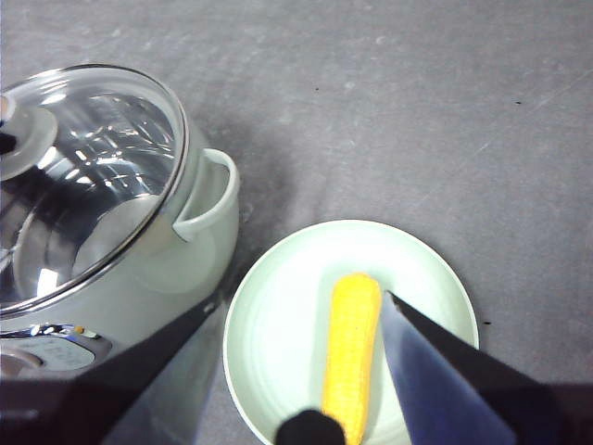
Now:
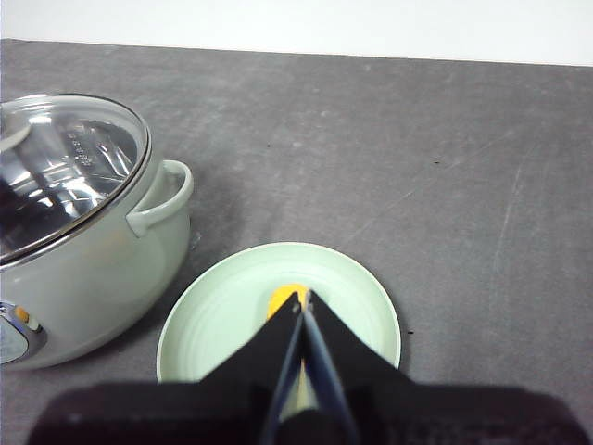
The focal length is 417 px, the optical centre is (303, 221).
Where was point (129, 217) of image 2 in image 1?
[176, 227]
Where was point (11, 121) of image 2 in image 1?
[37, 120]
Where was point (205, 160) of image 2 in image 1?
[248, 112]
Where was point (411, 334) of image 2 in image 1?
[489, 324]
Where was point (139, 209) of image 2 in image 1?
[185, 217]
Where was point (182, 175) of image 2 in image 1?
[228, 166]
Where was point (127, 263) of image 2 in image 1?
[181, 267]
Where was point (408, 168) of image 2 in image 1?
[483, 111]
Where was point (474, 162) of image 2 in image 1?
[567, 101]
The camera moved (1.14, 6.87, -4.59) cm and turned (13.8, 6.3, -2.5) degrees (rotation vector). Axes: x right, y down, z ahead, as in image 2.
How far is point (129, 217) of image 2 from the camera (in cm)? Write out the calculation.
In image 1: (176, 227)
Lens distortion: small
With the camera's turn undone = (176, 227) rotated by (-13.8, -6.3, 2.5) degrees = (116, 325)
Disparity in y = 325 - 217 = 108 px
Pixels from centre = 325 - 221 = 104 px
Depth = (focal length * move down - pixels from centre * move ahead) / disparity = (417 * 6.87 - 104 * (-4.59)) / 108 = (2864.79 - (-477.36)) / 108 = 3342.15 / 108 = 30.9 cm
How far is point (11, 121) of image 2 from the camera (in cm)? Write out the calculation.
In image 1: (37, 120)
Lens distortion: small
With the camera's turn undone = (37, 120) rotated by (-13.8, -6.3, 2.5) degrees = (-19, 206)
Disparity in y = 206 - 121 = 85 px
Pixels from centre = 206 - 221 = -15 px
Depth = (focal length * move down - pixels from centre * move ahead) / disparity = (417 * 6.87 - (-15) * (-4.59)) / 85 = (2864.79 - 68.85) / 85 = 2795.94 / 85 = 32.9 cm
